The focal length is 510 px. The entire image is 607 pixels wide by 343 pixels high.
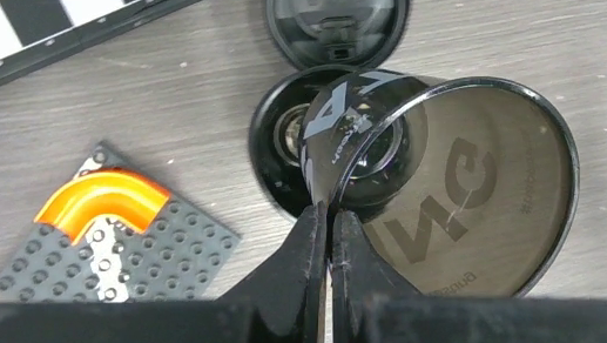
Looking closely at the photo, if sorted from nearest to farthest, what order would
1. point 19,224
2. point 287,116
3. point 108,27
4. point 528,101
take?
1. point 528,101
2. point 287,116
3. point 108,27
4. point 19,224

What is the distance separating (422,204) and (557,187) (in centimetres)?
5.4

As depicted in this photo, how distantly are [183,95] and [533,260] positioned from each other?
28.6 centimetres

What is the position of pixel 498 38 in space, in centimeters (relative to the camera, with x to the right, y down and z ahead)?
(16.4, -11.2, 41.2)

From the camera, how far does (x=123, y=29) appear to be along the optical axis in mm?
353

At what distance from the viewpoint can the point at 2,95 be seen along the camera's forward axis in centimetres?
36.8

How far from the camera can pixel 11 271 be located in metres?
0.38

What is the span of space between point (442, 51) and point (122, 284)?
0.31m

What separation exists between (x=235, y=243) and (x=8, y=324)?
0.37 m

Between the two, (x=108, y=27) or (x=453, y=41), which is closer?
(x=108, y=27)

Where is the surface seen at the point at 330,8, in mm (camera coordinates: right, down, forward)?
(18, -106, 327)

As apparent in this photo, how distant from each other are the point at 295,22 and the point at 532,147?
199 millimetres

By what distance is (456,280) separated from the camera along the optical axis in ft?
0.59

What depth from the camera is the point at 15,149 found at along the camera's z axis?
0.37 m

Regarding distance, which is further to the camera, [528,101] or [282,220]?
[282,220]

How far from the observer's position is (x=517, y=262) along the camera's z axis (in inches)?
6.87

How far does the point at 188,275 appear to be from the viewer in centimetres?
39.6

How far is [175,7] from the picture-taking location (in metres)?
0.35

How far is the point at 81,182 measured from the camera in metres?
0.36

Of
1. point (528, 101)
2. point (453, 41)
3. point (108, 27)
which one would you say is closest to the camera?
point (528, 101)

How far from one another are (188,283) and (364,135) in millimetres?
284

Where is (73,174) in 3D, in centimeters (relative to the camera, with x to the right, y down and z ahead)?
(-16.8, 0.2, 38.1)
